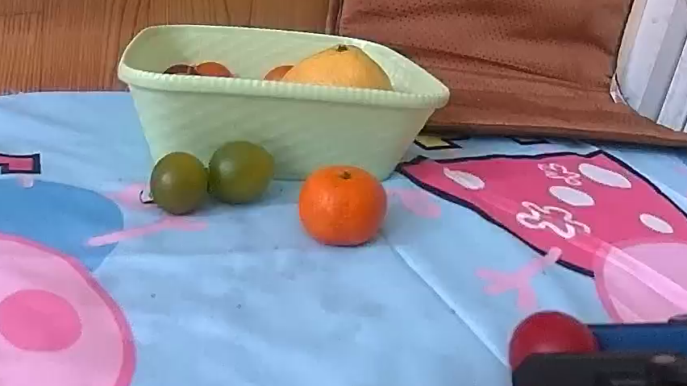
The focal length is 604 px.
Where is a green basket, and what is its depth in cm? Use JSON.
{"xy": [287, 123], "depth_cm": 28.1}
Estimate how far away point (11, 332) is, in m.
0.165
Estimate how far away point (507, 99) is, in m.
0.546
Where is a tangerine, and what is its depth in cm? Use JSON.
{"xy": [342, 205], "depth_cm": 24.8}
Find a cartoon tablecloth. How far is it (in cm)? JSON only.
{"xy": [270, 292], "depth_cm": 22.1}
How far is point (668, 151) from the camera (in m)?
0.557
